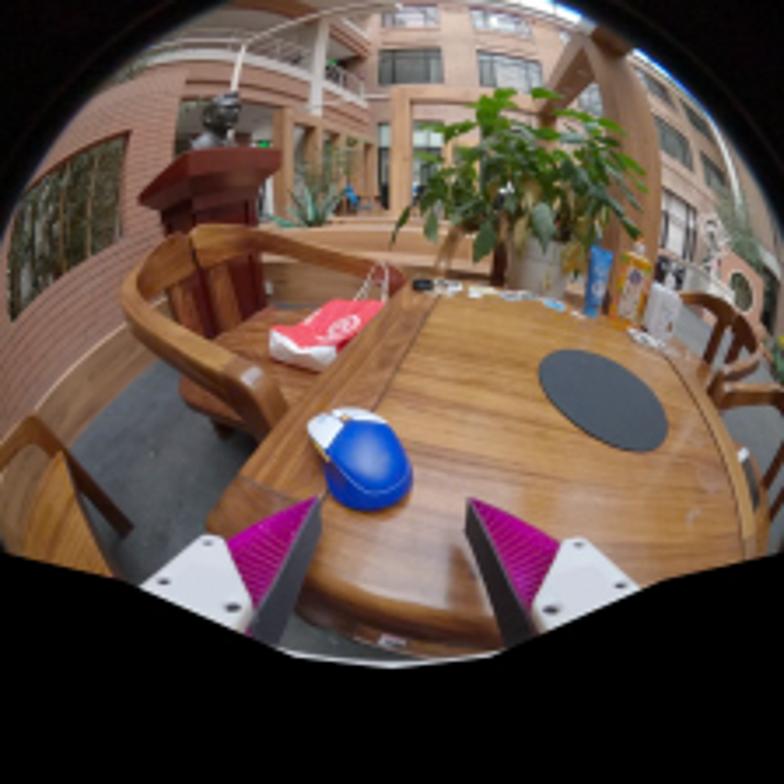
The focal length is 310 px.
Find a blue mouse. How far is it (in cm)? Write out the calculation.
Location: (365, 460)
Edge pixels: (325, 471), (400, 444)
Apparent size = sqrt((400 - 325)^2 + (471 - 444)^2) = 80 px
Real size: about 6.1 cm
Distance = focal length * real size / apparent size = 310 * 6.1 / 80 = 23.6 cm
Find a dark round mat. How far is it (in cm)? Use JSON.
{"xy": [603, 400], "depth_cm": 32.1}
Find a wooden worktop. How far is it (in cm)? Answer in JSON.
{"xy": [491, 439], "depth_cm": 27.8}
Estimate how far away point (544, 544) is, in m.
0.103
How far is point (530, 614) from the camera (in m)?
0.063
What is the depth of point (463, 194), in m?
1.015
